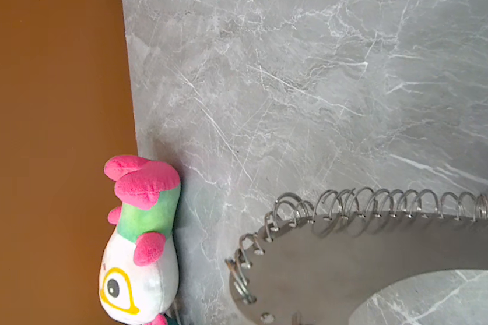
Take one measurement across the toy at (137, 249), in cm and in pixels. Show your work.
Real size ≈ 8.4 cm
Edges: (105, 248), (174, 252)
Size in the image = √((174 - 105)² + (252 - 248)²) = 69 px
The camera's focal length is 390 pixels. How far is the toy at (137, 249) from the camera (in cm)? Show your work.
Depth = focal length × real size / size in the image = 390 × 8.4 / 69 = 47.5 cm
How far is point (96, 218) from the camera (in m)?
0.603
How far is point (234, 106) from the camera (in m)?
0.417
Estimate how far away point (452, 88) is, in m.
0.246
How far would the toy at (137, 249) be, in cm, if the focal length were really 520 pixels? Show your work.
Depth = focal length × real size / size in the image = 520 × 8.4 / 69 = 63.3 cm
